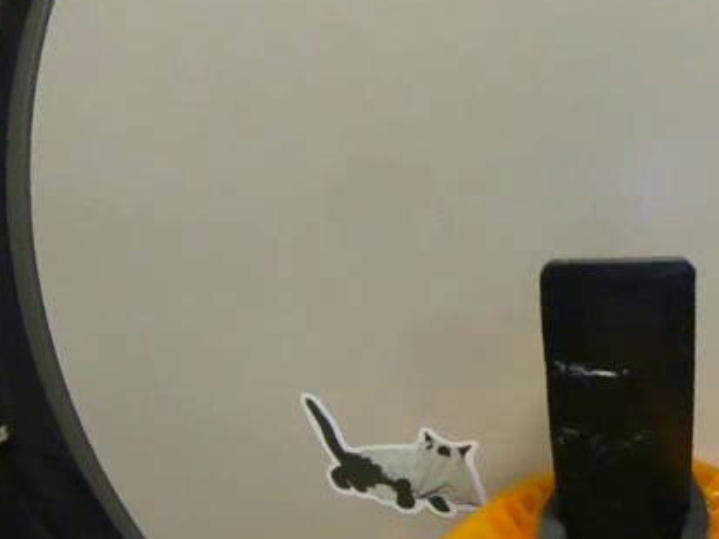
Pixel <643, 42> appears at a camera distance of 4.5 in.
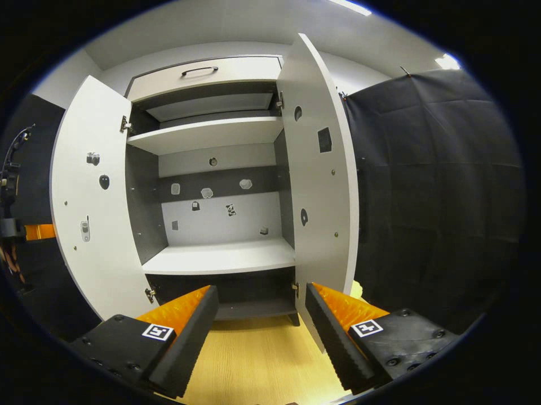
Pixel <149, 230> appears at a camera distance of 20.3 in.
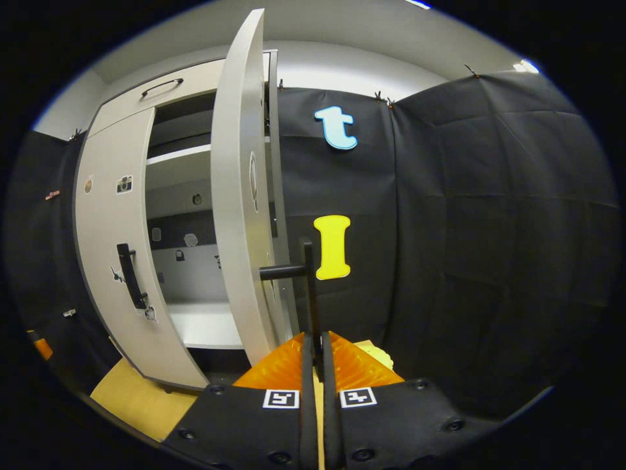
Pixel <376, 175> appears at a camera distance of 33.1 in.
